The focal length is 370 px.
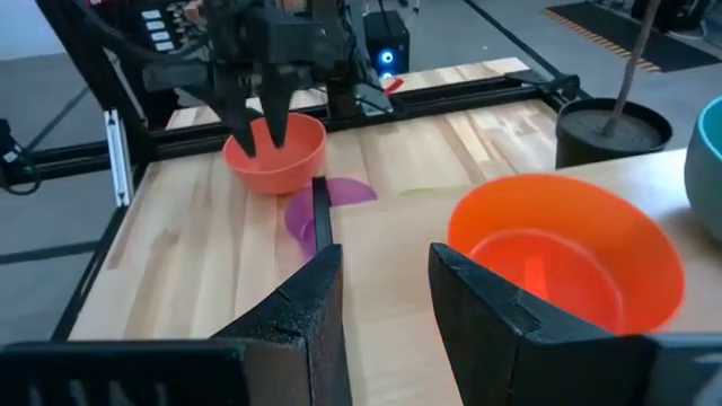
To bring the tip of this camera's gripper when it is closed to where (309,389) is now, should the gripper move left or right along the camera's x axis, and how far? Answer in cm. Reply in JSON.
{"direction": "left", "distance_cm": 1.9}

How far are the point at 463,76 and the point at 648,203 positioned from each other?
0.576 metres

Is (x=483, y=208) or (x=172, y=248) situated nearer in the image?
(x=483, y=208)

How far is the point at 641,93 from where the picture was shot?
7.148 ft

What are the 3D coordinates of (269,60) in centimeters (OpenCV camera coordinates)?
(-7.6, -12.0, 30.9)

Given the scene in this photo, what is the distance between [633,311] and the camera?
199 mm

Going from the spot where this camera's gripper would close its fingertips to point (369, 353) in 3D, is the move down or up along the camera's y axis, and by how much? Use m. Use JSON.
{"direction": "down", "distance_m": 0.071}

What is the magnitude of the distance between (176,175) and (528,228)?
0.563m

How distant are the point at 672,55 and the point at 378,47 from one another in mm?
2111

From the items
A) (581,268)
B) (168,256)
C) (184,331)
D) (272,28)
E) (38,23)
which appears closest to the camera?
(581,268)

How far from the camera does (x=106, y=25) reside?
52.5 cm

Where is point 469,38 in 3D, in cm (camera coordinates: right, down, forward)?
(98.9, -145.8, 326.5)

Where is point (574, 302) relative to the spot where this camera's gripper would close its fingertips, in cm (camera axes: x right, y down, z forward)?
(12.1, 4.3, 11.3)

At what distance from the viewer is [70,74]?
11.021 feet

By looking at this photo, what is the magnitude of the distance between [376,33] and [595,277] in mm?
2063

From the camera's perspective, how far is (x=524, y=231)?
25.9 centimetres

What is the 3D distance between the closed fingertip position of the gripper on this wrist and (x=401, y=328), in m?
0.133

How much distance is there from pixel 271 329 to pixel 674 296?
0.663 feet

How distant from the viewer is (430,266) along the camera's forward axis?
10.6 centimetres

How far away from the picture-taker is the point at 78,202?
2.049 metres

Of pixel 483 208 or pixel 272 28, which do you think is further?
pixel 272 28

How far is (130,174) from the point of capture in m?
0.599

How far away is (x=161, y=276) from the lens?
1.515 feet

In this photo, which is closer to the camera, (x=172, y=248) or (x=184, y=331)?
(x=184, y=331)

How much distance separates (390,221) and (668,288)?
0.565 feet

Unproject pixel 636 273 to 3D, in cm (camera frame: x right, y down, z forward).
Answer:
(15.8, 4.0, 20.7)

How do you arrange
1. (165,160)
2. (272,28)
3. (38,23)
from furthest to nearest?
(38,23), (165,160), (272,28)
